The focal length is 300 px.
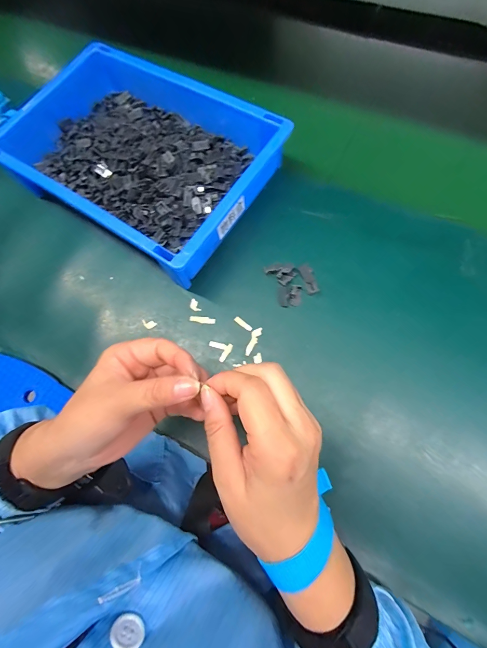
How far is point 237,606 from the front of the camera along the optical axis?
210 millimetres

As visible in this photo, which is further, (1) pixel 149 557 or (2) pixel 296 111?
(2) pixel 296 111

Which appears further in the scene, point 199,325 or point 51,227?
point 51,227

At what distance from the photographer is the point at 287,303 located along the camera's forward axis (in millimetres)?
326

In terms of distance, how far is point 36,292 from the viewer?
0.383 meters

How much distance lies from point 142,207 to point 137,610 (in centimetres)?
36.3

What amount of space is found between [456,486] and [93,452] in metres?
0.313

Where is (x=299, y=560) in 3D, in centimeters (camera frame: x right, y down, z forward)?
(3.2, 13.5, 16.9)

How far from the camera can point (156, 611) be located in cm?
19.2

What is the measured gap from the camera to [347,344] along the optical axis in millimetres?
320

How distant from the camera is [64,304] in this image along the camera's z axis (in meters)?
0.372

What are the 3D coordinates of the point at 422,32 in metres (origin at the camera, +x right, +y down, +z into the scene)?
(0.271, -0.440, 0.447)

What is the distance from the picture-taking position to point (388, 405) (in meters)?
0.305

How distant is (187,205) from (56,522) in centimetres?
32.7

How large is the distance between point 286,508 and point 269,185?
34.2cm

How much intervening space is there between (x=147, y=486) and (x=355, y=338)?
0.964ft

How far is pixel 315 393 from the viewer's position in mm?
303

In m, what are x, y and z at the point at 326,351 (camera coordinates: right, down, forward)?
(0.089, 0.030, 0.315)

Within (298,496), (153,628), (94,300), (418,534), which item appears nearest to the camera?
(298,496)

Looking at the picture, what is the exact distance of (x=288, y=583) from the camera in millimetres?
167

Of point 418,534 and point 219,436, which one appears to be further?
point 418,534

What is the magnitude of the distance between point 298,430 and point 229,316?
0.621ft

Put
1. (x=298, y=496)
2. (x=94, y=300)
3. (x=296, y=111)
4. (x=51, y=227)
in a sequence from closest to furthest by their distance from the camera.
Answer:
1. (x=298, y=496)
2. (x=94, y=300)
3. (x=51, y=227)
4. (x=296, y=111)
